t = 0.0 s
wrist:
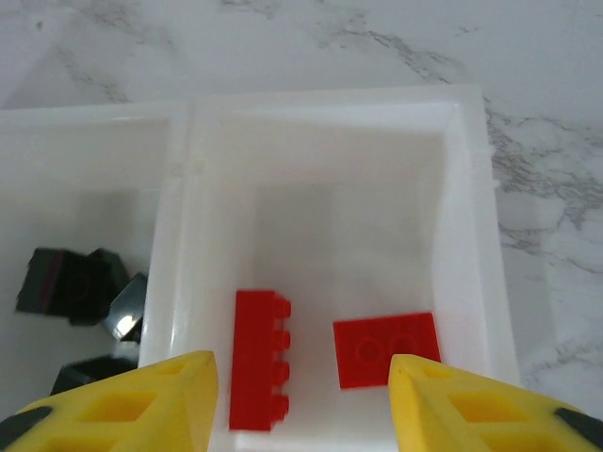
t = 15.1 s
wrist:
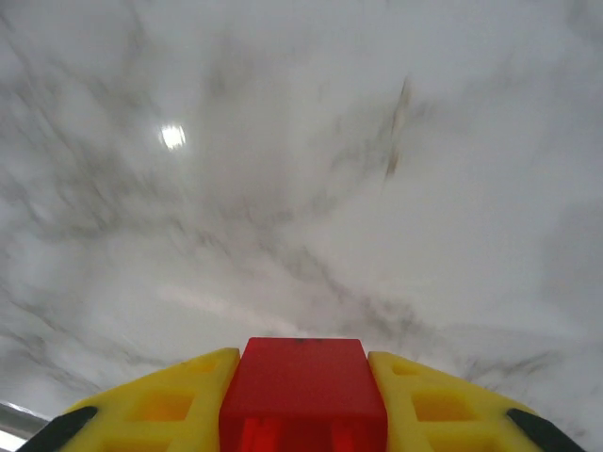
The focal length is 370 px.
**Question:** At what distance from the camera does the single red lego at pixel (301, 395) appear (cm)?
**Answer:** Approx. 7.4 centimeters

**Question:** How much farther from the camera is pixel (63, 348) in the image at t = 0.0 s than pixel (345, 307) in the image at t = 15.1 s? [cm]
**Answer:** 7.3 centimeters

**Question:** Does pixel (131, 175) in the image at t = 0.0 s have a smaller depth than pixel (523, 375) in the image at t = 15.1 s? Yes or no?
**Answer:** No

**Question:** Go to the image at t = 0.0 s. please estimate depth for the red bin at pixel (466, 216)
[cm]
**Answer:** Approx. 14.3 centimeters

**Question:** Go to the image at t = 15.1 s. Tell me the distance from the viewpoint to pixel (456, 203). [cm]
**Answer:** Approx. 13.6 centimeters

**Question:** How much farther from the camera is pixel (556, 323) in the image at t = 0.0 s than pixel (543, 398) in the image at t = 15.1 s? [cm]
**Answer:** 5.4 centimeters

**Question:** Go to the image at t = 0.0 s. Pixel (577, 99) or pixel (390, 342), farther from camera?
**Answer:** Pixel (577, 99)

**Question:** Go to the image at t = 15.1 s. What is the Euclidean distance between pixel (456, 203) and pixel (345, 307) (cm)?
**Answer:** Approx. 5.7 centimeters

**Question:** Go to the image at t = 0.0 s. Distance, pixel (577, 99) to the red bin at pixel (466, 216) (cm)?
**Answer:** Approx. 15.3 centimeters

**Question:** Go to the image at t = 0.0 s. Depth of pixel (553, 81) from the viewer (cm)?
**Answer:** Approx. 23.0 centimeters

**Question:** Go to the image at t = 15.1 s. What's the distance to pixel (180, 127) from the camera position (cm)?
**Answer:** Approx. 14.9 centimeters

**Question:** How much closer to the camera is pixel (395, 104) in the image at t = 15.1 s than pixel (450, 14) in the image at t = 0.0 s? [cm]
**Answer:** 11.7 centimeters

